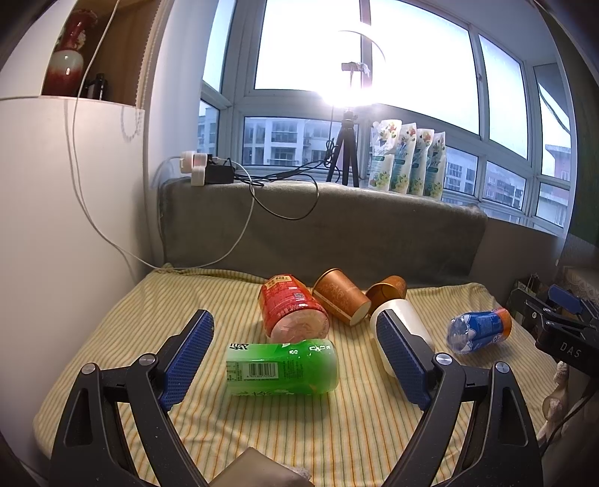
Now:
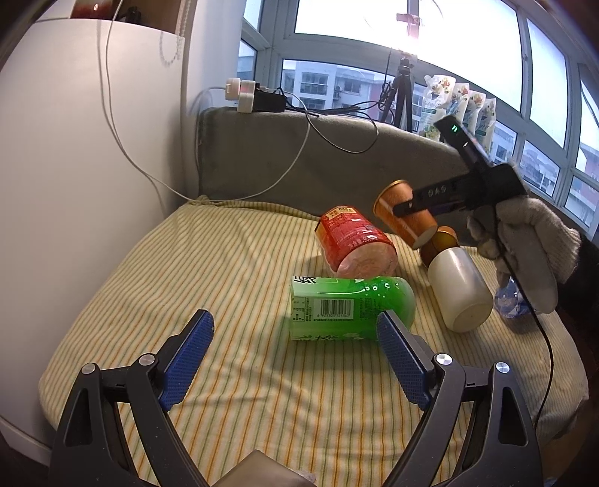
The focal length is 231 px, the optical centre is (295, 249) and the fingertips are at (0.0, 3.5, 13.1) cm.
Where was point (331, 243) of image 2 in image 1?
[267, 311]
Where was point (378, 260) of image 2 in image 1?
[311, 323]
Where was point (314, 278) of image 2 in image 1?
[247, 345]
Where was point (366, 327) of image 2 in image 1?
[292, 384]
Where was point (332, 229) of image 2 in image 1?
[268, 298]
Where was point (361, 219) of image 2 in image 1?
[295, 287]
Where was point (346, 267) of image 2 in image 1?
[279, 332]
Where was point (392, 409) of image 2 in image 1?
[323, 452]
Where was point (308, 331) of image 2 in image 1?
[244, 388]
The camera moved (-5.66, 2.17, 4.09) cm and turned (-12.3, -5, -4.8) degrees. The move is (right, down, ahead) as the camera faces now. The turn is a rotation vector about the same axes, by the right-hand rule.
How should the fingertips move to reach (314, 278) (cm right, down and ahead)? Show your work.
Same point in image 1: (247, 345)
Lens distortion: too large to triangulate
Depth ≈ 21.5 cm
Right of the camera = (x - centre x) * depth / focal length = (314 - 295) * 21.5 / 231 = 1.8 cm
Down from the camera = (y - centre y) * depth / focal length = (278 - 249) * 21.5 / 231 = 2.7 cm
Offset = (right, down, depth) - fingertips = (1.8, 2.7, 21.5) - (0.0, 3.5, 13.1) = (1.8, -0.8, 8.4) cm
Would the fingertips close on that exact spot? no
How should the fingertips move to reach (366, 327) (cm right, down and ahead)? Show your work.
Same point in image 1: (292, 384)
Lens distortion: too large to triangulate
Depth ≈ 18.9 cm
Right of the camera ≈ 6.3 cm
Down from the camera ≈ 6.9 cm
Offset = (right, down, depth) - fingertips = (6.3, 6.9, 18.9) - (0.0, 3.5, 13.1) = (6.3, 3.4, 5.8) cm
Would the fingertips close on that exact spot? no
